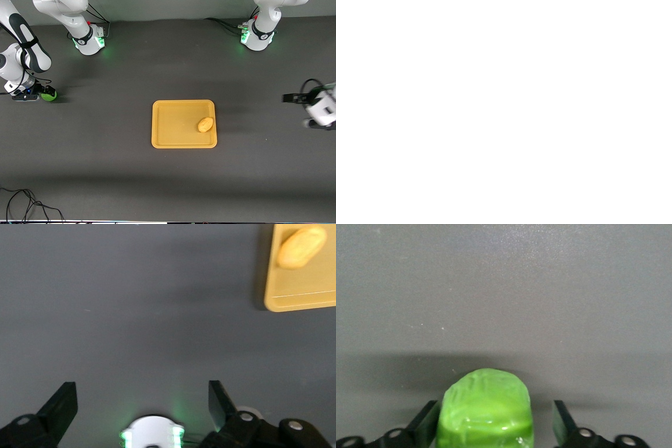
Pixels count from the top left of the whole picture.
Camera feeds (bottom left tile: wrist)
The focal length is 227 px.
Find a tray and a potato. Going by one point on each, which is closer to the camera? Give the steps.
Tray: pixel (269, 293), depth ≈ 48.4 cm
Potato: pixel (302, 246), depth ≈ 40.8 cm
Compare the depths: 40.8 < 48.4
Closer to the camera: potato
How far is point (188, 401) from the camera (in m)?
0.655
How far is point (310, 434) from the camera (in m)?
0.091
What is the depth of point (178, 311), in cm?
52.0
